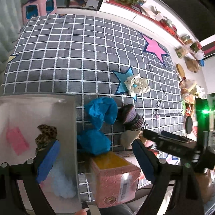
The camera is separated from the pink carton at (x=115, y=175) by 0.13 m.
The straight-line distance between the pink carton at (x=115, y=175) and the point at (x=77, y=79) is 0.26 m.
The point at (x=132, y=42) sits 0.39 m from the camera.
